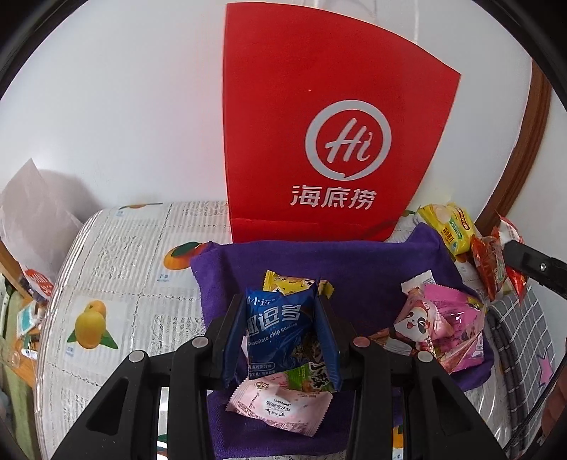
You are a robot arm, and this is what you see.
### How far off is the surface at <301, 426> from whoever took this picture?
The surface at <301, 426> sits about 129 mm away.

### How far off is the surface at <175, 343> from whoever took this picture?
The surface at <175, 343> sits about 188 mm away.

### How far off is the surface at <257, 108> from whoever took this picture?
The surface at <257, 108> sits about 147 mm away.

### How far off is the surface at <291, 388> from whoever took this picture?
The surface at <291, 388> sits about 140 mm away.

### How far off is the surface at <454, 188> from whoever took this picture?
The surface at <454, 188> sits about 368 mm away.

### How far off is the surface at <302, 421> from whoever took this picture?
The surface at <302, 421> sits about 128 mm away.

